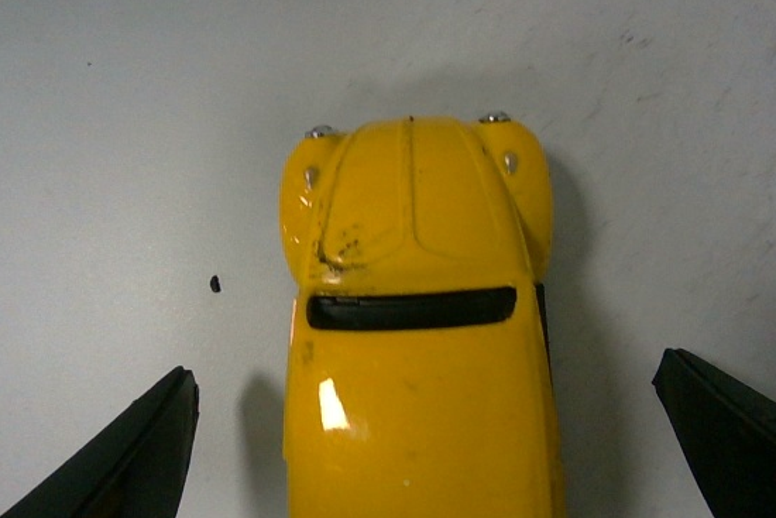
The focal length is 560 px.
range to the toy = 8 centimetres
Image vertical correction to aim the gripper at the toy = up
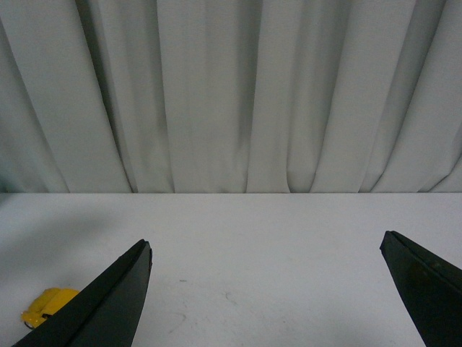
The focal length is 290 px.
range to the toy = 35 centimetres
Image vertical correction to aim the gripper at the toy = down
